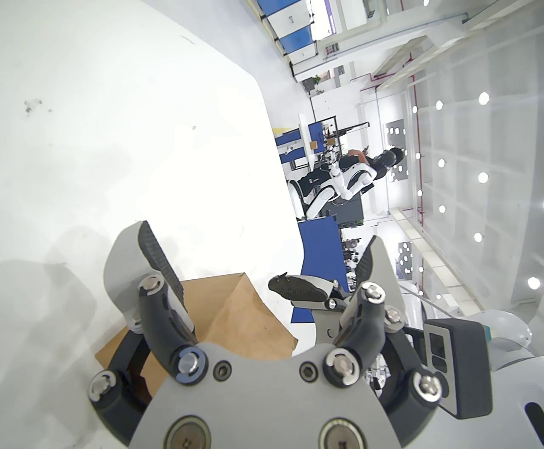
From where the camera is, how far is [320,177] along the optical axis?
2679 millimetres

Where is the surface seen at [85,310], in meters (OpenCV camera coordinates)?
(-0.117, 0.052, 0.125)

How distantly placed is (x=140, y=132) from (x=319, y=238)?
1069mm

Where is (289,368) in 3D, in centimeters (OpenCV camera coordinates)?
(0.7, 4.2, 6.0)

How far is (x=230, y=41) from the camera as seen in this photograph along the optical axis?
2.28 m

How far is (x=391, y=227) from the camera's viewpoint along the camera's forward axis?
6323 millimetres

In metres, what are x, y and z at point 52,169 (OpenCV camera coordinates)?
(-0.135, -0.038, 0.120)

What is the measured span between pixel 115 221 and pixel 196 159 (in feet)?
0.46

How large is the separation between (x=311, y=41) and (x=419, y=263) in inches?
266.56

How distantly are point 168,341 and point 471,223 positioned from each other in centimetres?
688.2

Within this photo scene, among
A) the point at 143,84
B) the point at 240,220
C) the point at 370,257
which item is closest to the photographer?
the point at 370,257

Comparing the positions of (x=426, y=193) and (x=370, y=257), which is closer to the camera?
(x=370, y=257)

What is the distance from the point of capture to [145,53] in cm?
20.6

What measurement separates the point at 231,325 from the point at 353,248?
274.89 inches

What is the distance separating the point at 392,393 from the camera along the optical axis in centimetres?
6.7

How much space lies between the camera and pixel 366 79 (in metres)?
5.51

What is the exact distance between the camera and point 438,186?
553.5 centimetres

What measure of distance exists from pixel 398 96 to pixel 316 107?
2274 mm

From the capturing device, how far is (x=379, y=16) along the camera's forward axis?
4165mm

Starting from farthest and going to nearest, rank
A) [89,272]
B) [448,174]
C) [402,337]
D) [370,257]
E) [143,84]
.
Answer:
[448,174] → [143,84] → [89,272] → [370,257] → [402,337]

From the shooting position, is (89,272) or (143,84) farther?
(143,84)

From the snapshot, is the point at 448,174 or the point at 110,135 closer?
the point at 110,135

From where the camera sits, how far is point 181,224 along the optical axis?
220 mm
